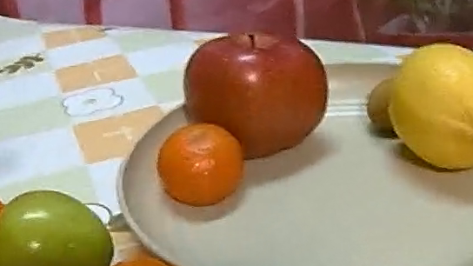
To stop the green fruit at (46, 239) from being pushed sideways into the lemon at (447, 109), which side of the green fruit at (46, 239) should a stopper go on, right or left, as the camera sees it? right
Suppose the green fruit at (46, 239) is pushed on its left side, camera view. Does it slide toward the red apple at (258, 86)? yes
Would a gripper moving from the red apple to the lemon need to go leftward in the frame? no
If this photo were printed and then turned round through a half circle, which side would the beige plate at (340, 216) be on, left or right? left
